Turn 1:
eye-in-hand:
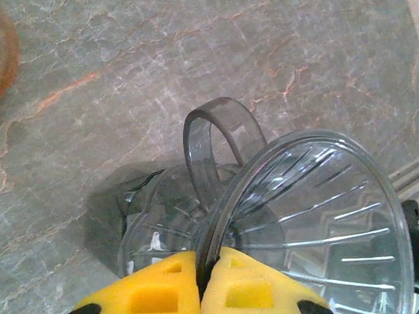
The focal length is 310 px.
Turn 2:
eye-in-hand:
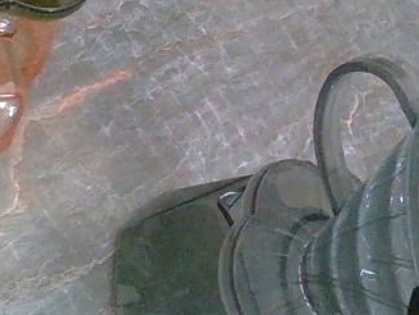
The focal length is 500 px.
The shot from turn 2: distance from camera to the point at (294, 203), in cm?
Approx. 19.5 cm
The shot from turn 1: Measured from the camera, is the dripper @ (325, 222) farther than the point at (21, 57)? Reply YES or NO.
NO
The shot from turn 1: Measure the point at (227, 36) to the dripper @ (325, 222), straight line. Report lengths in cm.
Approx. 23.1 cm
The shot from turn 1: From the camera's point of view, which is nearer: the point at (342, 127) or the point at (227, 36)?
The point at (227, 36)
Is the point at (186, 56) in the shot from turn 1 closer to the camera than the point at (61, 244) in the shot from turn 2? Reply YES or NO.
NO
